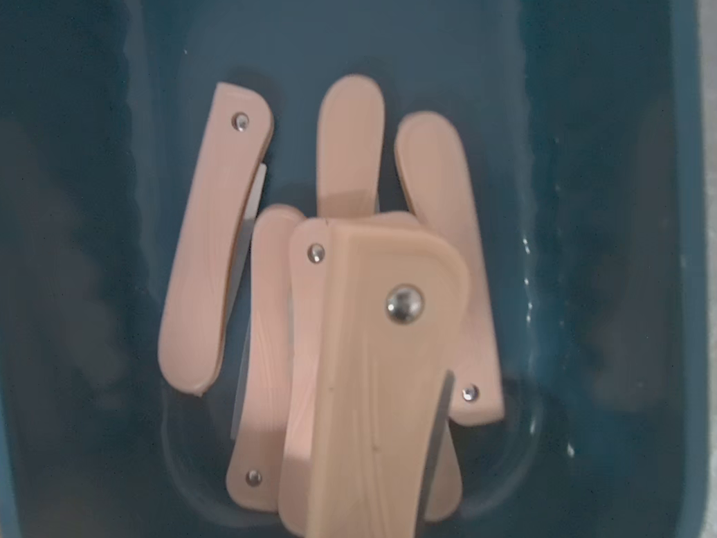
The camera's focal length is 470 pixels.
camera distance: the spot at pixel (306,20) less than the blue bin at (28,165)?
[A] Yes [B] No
B
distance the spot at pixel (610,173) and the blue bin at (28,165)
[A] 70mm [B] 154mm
B
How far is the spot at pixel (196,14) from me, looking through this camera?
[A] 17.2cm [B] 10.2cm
A
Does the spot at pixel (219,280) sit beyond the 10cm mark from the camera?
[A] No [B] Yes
B
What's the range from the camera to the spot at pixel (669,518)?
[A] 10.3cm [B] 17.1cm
A
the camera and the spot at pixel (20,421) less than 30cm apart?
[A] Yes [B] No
A
